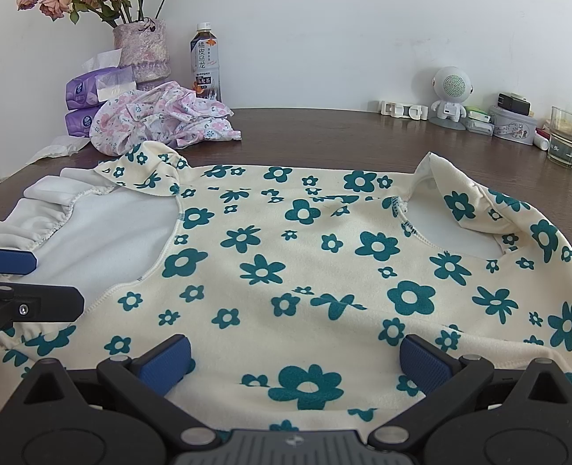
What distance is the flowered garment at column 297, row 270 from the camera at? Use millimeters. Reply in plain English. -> Roughly 206mm.
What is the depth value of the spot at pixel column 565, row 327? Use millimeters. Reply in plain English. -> Approximately 140mm.
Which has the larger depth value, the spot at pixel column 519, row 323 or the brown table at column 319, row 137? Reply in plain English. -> Probably the brown table at column 319, row 137.
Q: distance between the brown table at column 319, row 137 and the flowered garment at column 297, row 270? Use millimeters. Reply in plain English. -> approx 326mm
